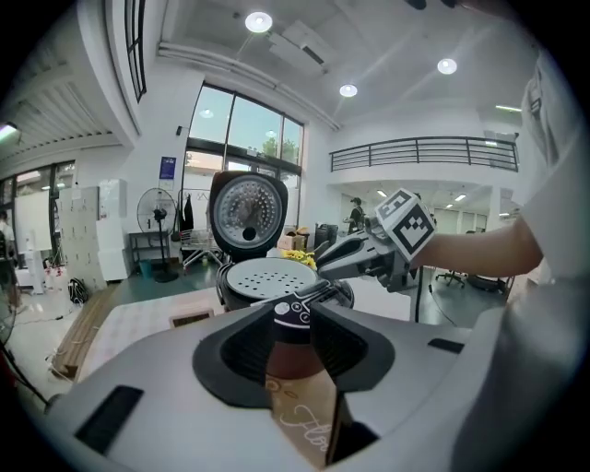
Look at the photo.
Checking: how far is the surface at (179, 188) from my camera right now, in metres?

Approx. 2.254 m

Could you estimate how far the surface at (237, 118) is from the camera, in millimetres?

Approx. 2899 mm

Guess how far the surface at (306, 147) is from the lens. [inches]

Approx. 167.7 in

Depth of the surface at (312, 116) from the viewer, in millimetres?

Approx. 4056 mm

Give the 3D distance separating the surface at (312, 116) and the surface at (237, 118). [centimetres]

Approx. 273.3 cm

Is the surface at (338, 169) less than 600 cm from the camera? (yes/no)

Yes

